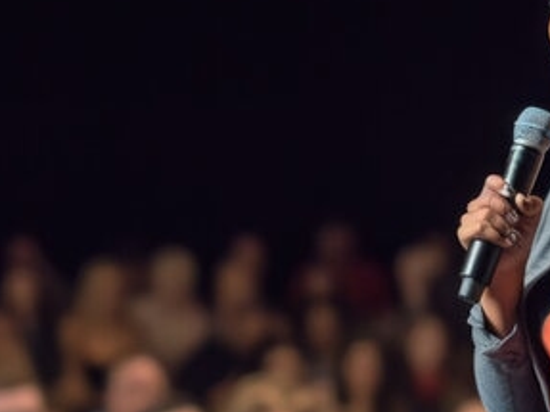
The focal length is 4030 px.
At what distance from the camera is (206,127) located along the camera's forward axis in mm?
24390

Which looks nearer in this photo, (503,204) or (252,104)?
(503,204)

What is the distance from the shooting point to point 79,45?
24.5 meters

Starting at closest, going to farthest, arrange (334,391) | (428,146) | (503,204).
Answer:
(503,204) → (334,391) → (428,146)

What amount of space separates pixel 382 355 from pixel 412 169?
360 inches

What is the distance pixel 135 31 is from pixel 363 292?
6170 mm

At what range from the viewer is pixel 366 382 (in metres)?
13.6

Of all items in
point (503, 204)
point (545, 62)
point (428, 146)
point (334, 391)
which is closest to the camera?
point (503, 204)

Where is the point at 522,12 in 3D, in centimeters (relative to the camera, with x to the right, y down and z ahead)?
(123, -96, 2007)

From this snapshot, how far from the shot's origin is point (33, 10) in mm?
24509

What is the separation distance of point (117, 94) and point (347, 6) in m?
2.16

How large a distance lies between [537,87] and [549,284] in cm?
1463

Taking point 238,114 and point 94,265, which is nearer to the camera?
point 94,265

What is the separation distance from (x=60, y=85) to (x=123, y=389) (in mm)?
12951

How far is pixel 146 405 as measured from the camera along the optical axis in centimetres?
1151

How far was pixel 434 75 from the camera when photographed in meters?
21.7

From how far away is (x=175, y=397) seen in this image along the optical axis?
10.9m

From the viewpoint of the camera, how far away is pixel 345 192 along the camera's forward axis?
23.7m

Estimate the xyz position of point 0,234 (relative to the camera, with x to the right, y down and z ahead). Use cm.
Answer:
(-167, 18, 2457)

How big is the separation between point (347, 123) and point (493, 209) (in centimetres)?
1964

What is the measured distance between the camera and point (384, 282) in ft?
64.1

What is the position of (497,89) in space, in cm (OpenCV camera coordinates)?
(116, -61, 2108)

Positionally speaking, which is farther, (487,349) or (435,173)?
(435,173)
